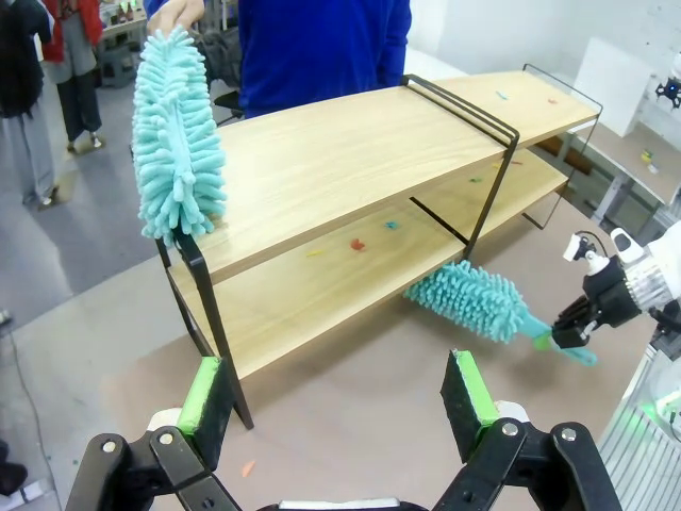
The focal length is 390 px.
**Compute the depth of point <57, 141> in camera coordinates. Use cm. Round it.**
237

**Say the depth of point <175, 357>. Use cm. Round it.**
57

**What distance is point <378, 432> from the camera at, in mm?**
535

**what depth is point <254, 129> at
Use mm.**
417

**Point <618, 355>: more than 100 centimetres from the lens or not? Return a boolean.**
false

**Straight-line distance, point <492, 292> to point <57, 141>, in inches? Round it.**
127

